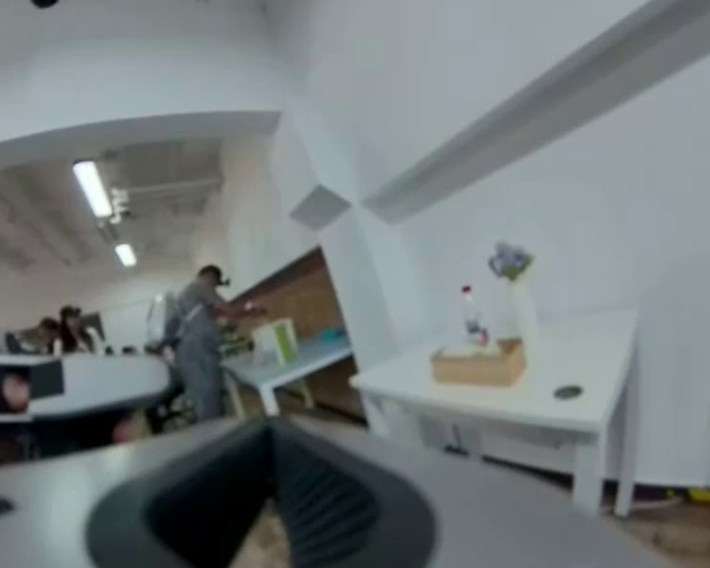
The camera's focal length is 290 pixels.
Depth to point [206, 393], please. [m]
The depth is 1.82 meters.
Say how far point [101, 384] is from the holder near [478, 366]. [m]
I get 0.79 meters.
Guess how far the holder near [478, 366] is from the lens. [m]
Somewhere near 0.74 meters.
